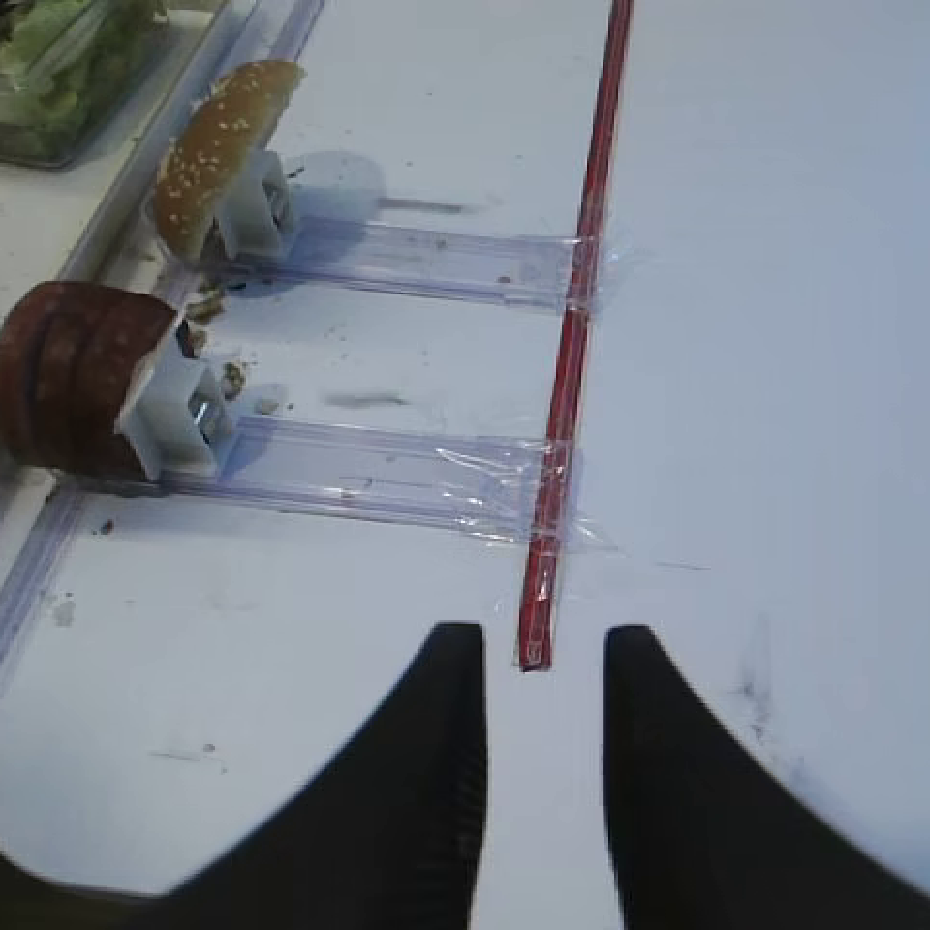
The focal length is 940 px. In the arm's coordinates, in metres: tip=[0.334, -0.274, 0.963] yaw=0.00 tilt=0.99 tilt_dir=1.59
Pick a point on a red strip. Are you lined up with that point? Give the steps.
Red strip: pixel (568, 378)
Spot straight below the gripper: (552, 917)
Offset right in the image ~ 0.007 m
Offset up in the image ~ 0.188 m
Image right, in the arm's axes = (cos(yaw), sin(yaw)) = (cos(0.00), sin(0.00)) = (1.000, 0.000)
Image up, in the arm's axes = (-sin(yaw), cos(yaw)) = (0.000, 1.000)
Move = offset right * image right + offset up * image up = 0.007 * (1.000, 0.000) + 0.188 * (0.000, 1.000) = (0.007, 0.188) m
Goal = tip + move = (0.334, -0.274) + (0.007, 0.188) = (0.341, -0.086) m
Length of the move = sqrt(0.007**2 + 0.188**2) = 0.188 m
Lined up (within 0.02 m)? 0.188 >= 0.02, so no
